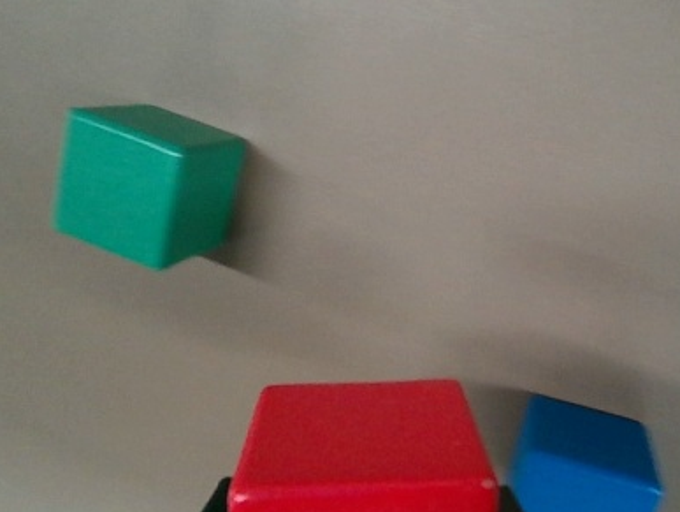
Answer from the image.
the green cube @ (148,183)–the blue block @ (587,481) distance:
19.1 cm
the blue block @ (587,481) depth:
23.3 cm
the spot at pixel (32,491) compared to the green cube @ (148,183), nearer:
the green cube @ (148,183)
